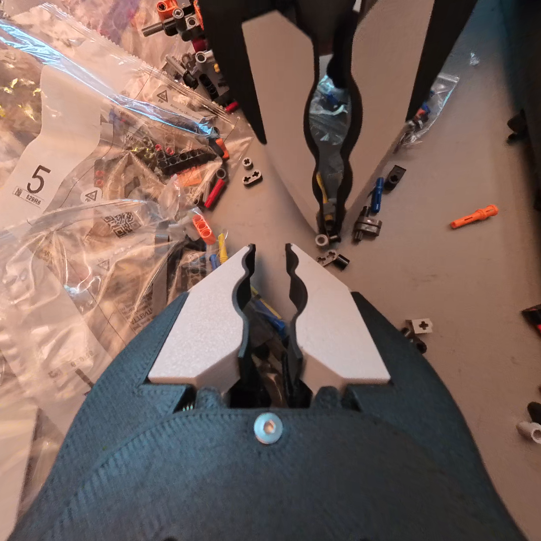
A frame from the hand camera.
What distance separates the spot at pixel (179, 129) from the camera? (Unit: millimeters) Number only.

166

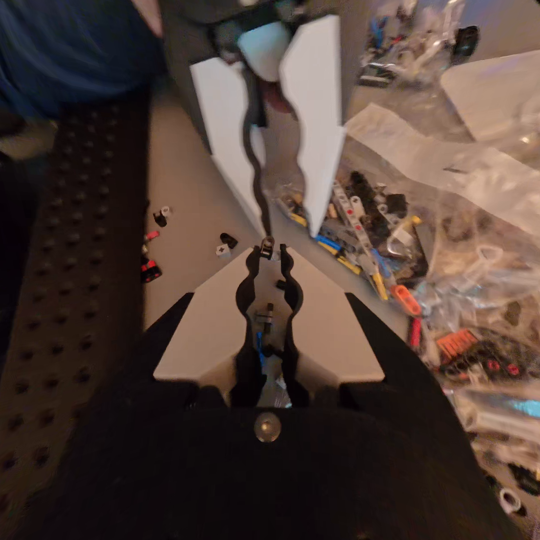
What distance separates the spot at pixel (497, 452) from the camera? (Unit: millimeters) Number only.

128

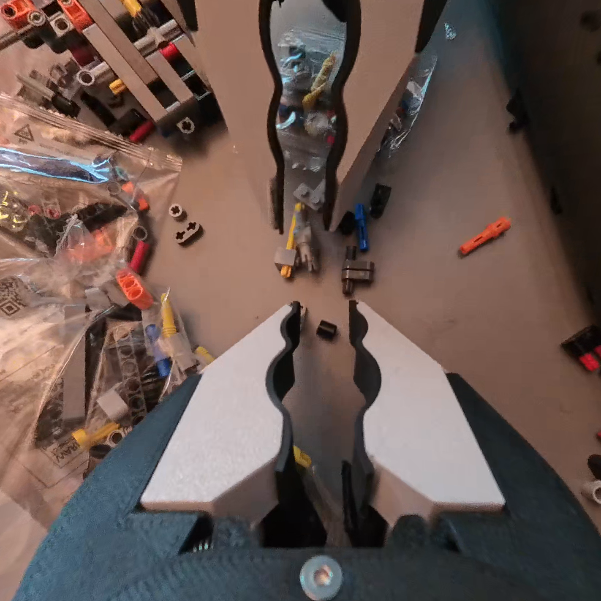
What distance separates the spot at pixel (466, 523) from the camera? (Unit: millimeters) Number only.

53

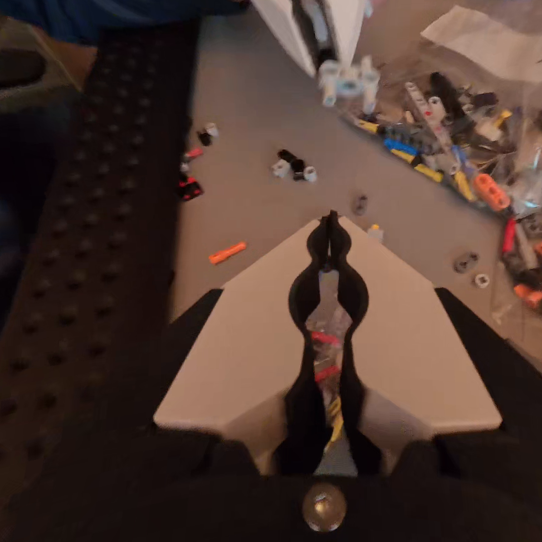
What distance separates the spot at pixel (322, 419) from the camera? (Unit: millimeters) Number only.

182

